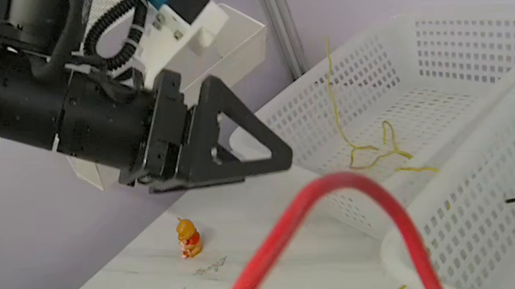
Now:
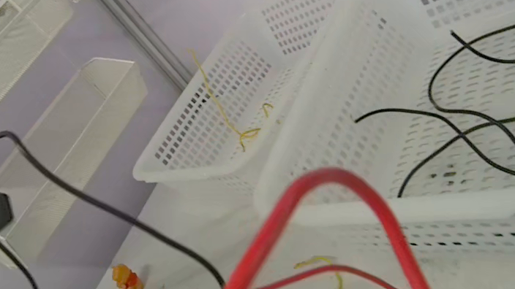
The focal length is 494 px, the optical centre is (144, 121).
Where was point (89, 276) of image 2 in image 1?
[147, 210]
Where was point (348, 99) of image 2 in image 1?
[506, 174]
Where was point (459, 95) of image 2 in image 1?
out of view
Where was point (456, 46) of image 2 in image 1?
out of view
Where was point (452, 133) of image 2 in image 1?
out of view
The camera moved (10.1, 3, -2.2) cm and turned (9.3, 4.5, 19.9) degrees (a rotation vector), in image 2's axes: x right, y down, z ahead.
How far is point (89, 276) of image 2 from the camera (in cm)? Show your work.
In image 1: (147, 210)
Lens distortion: small, but non-square pixels can throw off triangulation
Depth ≈ 83.9 cm
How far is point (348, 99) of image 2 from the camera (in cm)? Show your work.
In image 1: (506, 174)
Lens distortion: small
With the camera's turn undone = (506, 174) rotated by (-9.3, -4.5, -19.9) degrees = (463, 134)
Disparity in x = 463 − 348 = 115 px
Pixels from centre = 463 − 144 = 319 px
Depth = (focal length × move right − pixels from centre × move ahead) ÷ disparity = (494 × 10.1 − 319 × (-2.2)) ÷ 115 = (4989.4 − (-701.8)) ÷ 115 = 5691.2 ÷ 115 = 49.5 cm
